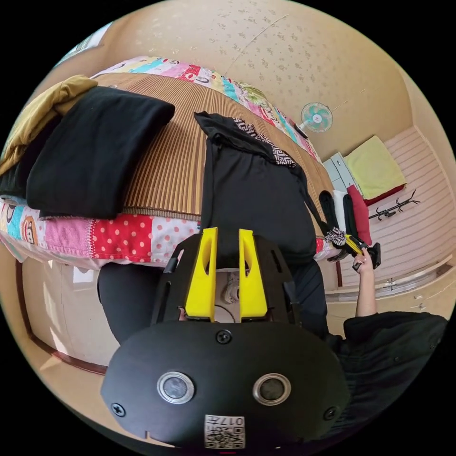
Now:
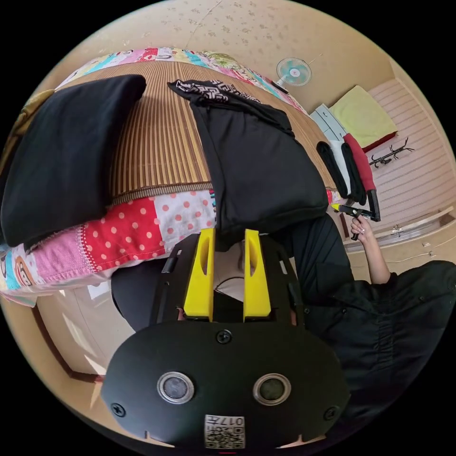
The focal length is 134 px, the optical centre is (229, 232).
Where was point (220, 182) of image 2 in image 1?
[207, 217]
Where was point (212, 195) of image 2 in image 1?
[198, 226]
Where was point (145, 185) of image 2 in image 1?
[149, 205]
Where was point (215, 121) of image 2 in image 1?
[222, 161]
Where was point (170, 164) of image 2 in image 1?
[173, 193]
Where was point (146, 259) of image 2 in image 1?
[134, 262]
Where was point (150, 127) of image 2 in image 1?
[167, 155]
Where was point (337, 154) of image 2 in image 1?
[338, 204]
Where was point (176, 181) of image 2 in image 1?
[174, 208]
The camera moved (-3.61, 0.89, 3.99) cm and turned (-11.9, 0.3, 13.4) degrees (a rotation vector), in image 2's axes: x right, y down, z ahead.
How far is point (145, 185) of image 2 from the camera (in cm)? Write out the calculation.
In image 1: (149, 205)
Lens distortion: too large to triangulate
Estimated depth: about 15.0 cm
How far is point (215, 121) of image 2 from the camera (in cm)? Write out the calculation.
In image 1: (222, 161)
Lens distortion: too large to triangulate
Estimated depth: about 23.6 cm
